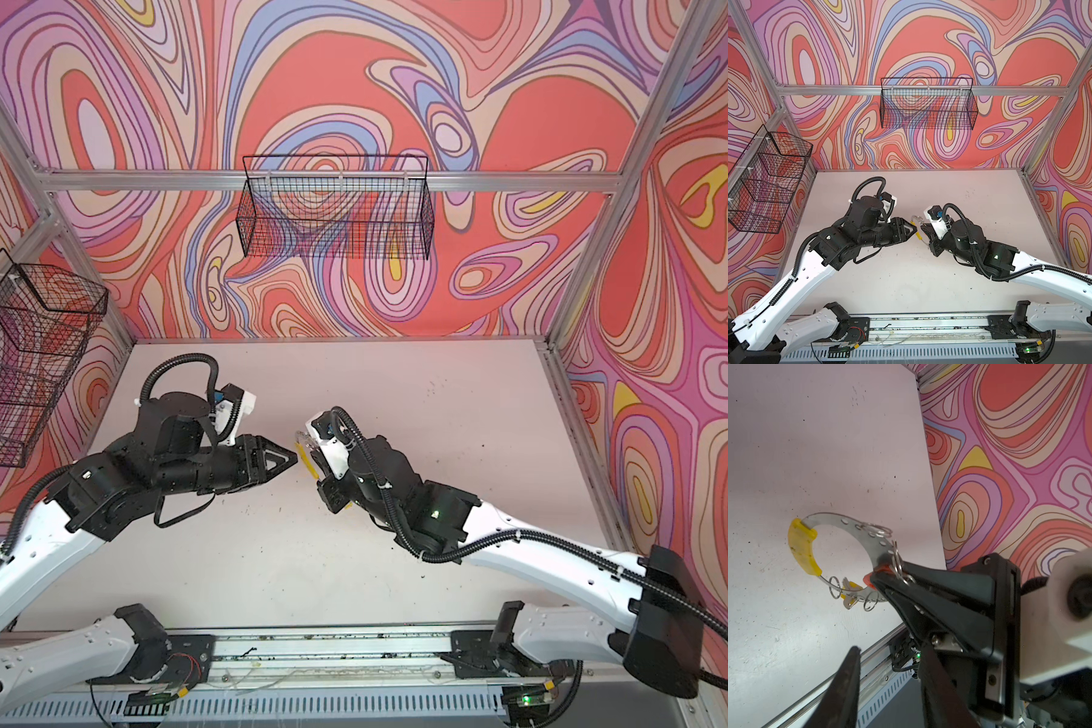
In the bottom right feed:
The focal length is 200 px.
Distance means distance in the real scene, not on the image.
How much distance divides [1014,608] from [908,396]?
2.342 feet

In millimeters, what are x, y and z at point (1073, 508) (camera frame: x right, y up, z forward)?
(428, 95, 581)

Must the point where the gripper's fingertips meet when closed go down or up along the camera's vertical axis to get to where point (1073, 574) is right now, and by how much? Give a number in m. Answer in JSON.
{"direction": "up", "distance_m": 0.038}

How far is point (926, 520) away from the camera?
26.49 inches

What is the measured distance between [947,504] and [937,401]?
0.354 meters

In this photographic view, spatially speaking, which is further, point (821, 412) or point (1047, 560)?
point (1047, 560)

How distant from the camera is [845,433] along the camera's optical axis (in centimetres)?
43.9

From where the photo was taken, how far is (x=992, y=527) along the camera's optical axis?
706 millimetres

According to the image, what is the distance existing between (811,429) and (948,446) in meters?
0.517

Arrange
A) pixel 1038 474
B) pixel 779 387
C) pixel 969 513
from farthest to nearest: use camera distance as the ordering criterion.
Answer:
pixel 969 513 > pixel 1038 474 > pixel 779 387

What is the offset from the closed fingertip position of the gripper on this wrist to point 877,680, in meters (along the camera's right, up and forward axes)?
(-0.063, -0.226, 0.350)

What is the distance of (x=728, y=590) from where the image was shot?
0.254 m

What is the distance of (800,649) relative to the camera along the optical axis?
324 millimetres

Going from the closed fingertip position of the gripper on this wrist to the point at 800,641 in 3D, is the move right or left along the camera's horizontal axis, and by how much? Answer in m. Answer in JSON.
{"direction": "left", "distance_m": 0.173}

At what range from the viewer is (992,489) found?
2.258 feet

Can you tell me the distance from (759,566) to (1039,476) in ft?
2.316

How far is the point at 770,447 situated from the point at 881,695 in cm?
50.9

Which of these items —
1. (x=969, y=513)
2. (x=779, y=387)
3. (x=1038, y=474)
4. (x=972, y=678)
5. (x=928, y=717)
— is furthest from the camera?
(x=969, y=513)

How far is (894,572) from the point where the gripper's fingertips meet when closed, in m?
0.050

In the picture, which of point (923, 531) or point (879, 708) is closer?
point (879, 708)

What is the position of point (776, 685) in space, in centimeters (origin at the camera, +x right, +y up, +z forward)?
(-20.3, -19.7, 29.2)

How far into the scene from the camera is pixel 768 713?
282 millimetres

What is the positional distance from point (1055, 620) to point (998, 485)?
653mm

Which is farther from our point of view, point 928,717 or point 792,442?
point 792,442

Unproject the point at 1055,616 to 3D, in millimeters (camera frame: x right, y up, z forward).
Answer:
(64, -29, 97)

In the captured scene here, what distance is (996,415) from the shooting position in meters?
0.651

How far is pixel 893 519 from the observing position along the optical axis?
54.3cm
